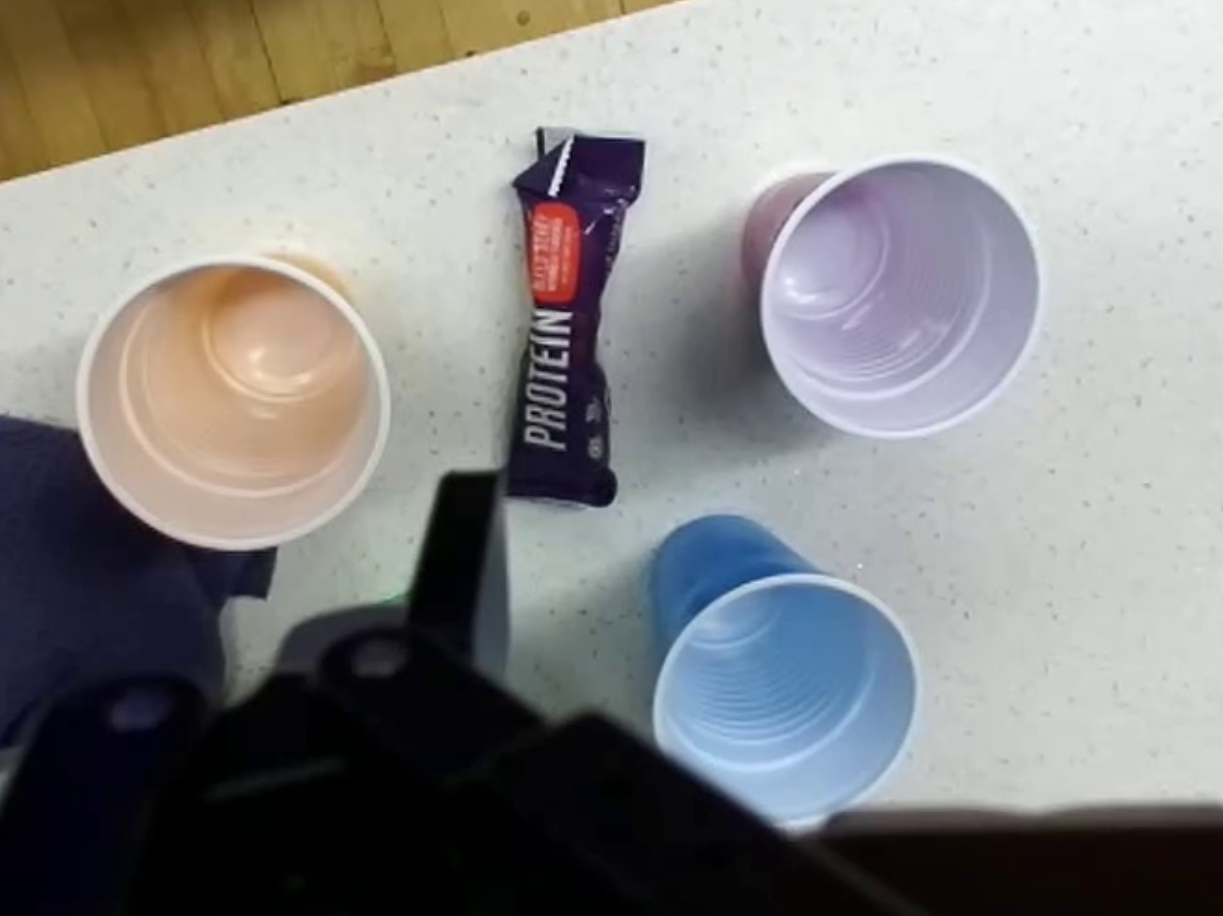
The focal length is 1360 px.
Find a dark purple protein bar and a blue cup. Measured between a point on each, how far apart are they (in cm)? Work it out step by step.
Dark purple protein bar: at (575, 188), depth ≈ 50.2 cm
Blue cup: at (781, 647), depth ≈ 52.2 cm
Gap in the image plane ≈ 19.0 cm
Depth gap = 52.2 − 50.2 = 2.0 cm
Total distance = √(gap in the image plane² + depth gap²) = √(19.0² + 2.0²) = 19.1 cm
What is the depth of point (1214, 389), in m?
0.576
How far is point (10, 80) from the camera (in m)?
1.331
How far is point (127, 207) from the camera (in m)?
0.506
